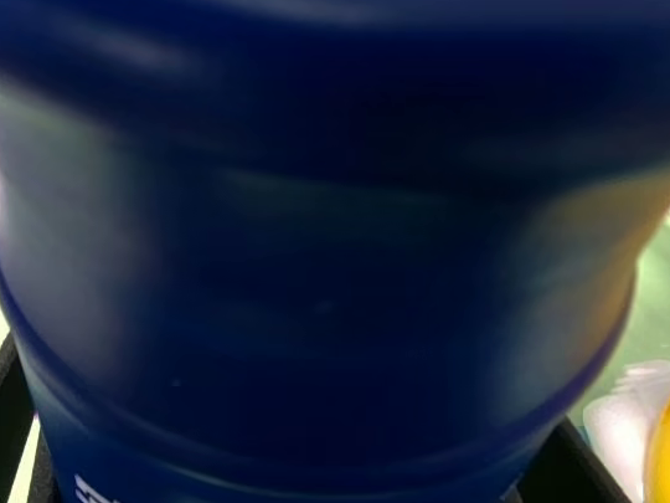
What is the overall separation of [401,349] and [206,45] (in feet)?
0.09

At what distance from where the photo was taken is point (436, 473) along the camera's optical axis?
69 mm

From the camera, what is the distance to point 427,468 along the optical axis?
0.225 feet

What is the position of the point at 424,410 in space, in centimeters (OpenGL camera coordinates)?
(0.7, -1.2, -6.4)

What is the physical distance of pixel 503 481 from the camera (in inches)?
3.03

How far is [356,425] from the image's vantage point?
0.06 meters

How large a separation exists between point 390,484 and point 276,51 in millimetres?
40

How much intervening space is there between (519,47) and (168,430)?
0.128 feet

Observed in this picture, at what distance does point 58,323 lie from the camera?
0.204 feet

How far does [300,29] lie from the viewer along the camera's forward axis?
43 millimetres

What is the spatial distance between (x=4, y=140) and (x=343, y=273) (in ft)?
0.08

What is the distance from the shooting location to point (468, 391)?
6.4 centimetres

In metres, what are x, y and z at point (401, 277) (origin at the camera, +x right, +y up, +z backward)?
(0.004, -0.002, -0.054)

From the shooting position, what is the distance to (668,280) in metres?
0.24

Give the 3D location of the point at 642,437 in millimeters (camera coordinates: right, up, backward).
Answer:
(61, -38, -176)

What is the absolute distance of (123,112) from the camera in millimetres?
45
